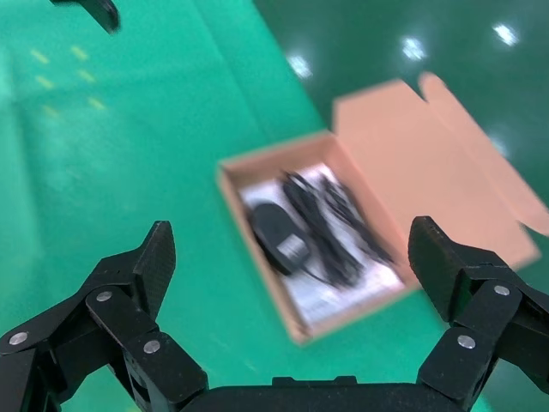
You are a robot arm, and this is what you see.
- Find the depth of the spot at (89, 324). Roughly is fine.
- 96 millimetres
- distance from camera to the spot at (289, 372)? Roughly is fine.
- 434 millimetres
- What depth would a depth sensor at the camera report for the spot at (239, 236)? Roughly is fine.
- 505 millimetres
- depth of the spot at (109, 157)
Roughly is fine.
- 525 millimetres
